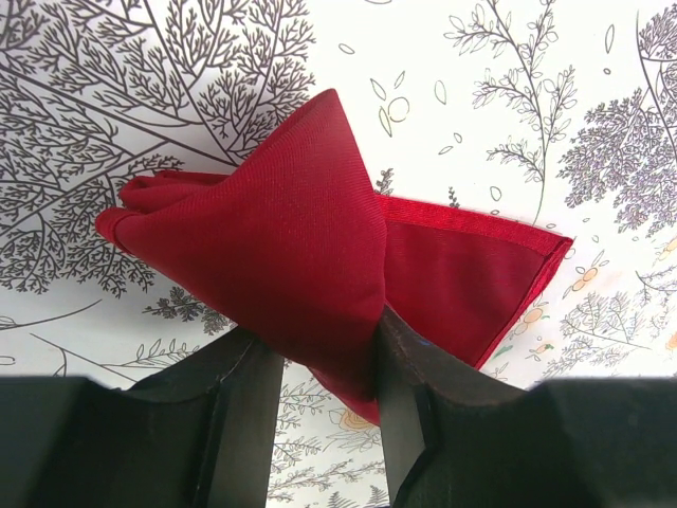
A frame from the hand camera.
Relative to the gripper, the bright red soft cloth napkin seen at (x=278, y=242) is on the left.
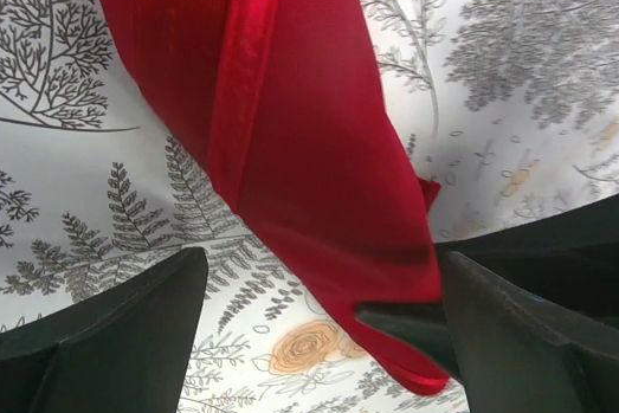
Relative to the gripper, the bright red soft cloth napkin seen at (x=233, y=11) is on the left.
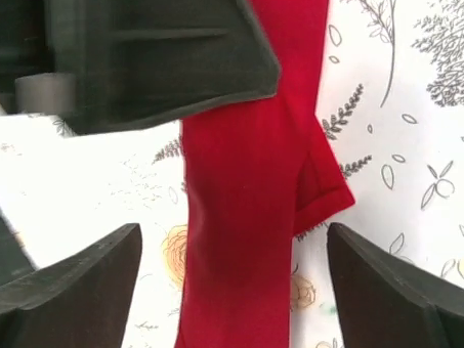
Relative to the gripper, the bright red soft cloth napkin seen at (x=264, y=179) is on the right.
